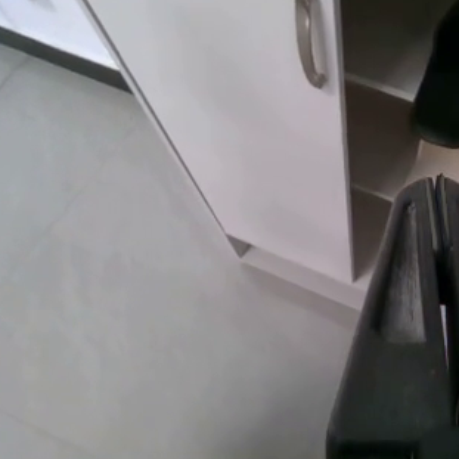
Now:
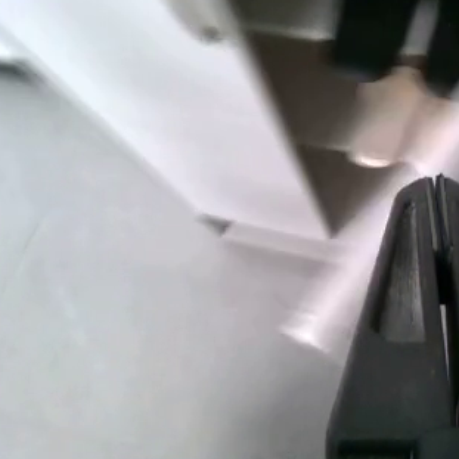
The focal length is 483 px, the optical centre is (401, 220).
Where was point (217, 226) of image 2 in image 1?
[239, 248]
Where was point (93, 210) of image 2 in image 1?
[118, 209]
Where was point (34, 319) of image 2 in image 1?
[36, 307]
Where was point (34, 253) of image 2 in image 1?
[51, 240]
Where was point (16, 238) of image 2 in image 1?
[36, 223]
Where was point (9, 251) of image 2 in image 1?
[26, 234]
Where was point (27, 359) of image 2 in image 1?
[20, 347]
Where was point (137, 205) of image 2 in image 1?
[163, 213]
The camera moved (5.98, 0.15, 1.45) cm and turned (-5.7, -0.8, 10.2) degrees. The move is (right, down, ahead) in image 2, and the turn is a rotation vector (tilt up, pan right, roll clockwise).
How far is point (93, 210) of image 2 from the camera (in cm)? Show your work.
Same point in image 1: (118, 209)
Lens distortion: small
Without the rotation = (118, 209) rotated by (5.7, 0.8, -10.2) degrees = (125, 211)
Parallax in x = 125 - 93 = 32 px
Pixels from centre = 125 - 401 = -276 px
Depth = (focal length * move right - pixels from centre * move ahead) / parallax = (483 * 5.98 - (-276) * 1.45) / 32 = (2888.34 - (-400.2)) / 32 = 3288.54 / 32 = 102.8 cm
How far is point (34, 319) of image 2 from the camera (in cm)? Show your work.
Same point in image 1: (36, 307)
Lens distortion: small
Without the rotation = (36, 307) rotated by (5.7, 0.8, -10.2) degrees = (70, 318)
Parallax in x = 70 - 34 = 36 px
Pixels from centre = 70 - 401 = -331 px
Depth = (focal length * move right - pixels from centre * move ahead) / parallax = (483 * 5.98 - (-331) * 1.45) / 36 = (2888.34 - (-479.95)) / 36 = 3368.29 / 36 = 93.6 cm
